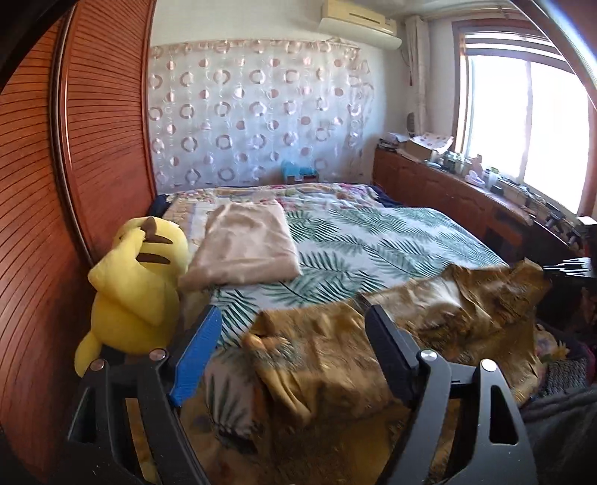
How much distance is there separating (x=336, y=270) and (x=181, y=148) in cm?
198.5

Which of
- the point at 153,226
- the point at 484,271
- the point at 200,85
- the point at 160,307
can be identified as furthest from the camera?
the point at 200,85

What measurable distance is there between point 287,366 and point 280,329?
0.055 meters

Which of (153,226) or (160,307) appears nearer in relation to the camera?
(160,307)

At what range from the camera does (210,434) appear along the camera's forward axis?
164mm

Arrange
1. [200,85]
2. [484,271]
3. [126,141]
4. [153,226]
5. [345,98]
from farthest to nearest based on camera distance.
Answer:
[345,98], [200,85], [126,141], [153,226], [484,271]

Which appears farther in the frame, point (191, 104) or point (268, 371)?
point (191, 104)

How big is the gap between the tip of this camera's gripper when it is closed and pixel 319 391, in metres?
0.095

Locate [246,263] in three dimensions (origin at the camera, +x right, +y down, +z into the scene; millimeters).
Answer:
(-67, 19, 341)

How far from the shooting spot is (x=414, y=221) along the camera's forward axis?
554 millimetres

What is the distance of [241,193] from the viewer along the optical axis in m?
1.378

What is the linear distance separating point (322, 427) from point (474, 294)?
0.299m

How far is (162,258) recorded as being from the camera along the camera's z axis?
1.592 feet

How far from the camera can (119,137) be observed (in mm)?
635

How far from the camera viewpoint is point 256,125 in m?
1.821

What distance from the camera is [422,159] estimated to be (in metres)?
1.654

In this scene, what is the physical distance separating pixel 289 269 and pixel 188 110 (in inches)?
76.89

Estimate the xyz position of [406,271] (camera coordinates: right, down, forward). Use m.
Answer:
(0.203, 0.035, 0.372)

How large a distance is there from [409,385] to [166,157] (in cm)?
225.2

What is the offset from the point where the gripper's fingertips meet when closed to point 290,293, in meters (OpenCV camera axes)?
(-0.002, 0.025, 0.195)

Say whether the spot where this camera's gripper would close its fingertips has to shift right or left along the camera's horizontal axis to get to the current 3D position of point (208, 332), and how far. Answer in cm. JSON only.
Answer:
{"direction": "left", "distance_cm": 3.8}

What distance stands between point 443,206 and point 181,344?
1.910 meters

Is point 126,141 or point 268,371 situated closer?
point 268,371

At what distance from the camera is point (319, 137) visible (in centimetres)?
200.1

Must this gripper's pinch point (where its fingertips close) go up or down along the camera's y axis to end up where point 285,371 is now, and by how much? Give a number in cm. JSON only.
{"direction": "down", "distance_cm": 7.2}

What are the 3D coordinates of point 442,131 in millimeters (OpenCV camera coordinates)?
(1427, -1133, 1623)

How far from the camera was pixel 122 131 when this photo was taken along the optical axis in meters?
0.655
